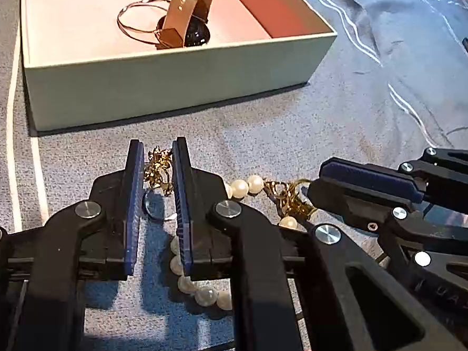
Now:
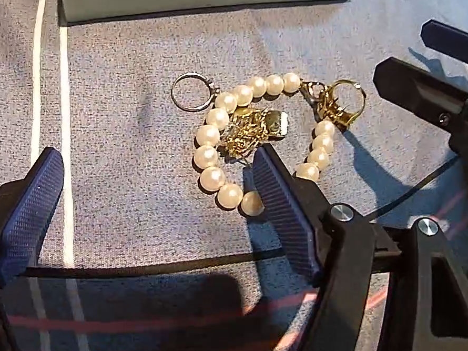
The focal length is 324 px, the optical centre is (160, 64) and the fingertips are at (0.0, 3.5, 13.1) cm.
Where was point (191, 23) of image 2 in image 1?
[157, 129]
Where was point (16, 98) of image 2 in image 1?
out of view
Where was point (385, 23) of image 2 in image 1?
[343, 103]
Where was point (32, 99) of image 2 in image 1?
[12, 215]
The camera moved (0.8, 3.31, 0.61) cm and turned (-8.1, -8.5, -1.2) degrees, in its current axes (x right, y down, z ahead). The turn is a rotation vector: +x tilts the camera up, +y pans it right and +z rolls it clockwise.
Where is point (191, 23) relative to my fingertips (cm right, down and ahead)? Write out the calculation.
Match in image 1: (157, 129)
Lens distortion: small
Without the rotation = (157, 129) rotated by (8.1, 8.5, 1.2) degrees = (204, 83)
Shift in y = 83 − 23 = 60 px
Pixels from centre = 83 − 64 = 19 px
Depth = (focal length × move down − pixels from centre × move ahead) / shift = (324 × 3.31 − 19 × 0.61) / 60 = (1072.44 − 11.59) / 60 = 1060.85 / 60 = 17.7 cm
Right of the camera = (x − centre x) × depth / focal length = (191 − 160) × 17.7 / 324 = 1.7 cm
Down from the camera = (y − centre y) × depth / focal length = (23 − 64) × 17.7 / 324 = -2.2 cm
From the fingertips = (right, down, depth) − fingertips = (1.7, -2.2, 17.7) − (0.0, 3.5, 13.1) = (1.7, -5.7, 4.6) cm
Between the fingers? no
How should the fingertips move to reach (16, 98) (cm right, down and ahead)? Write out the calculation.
Match in image 1: out of view, so can't triangulate
Depth ≈ 13.3 cm
Right of the camera ≈ -6.4 cm
Down from the camera ≈ 1.5 cm
From the fingertips = (right, down, depth) − fingertips = (-6.4, 1.5, 13.3) − (0.0, 3.5, 13.1) = (-6.4, -2.0, 0.2) cm
Between the fingers? no
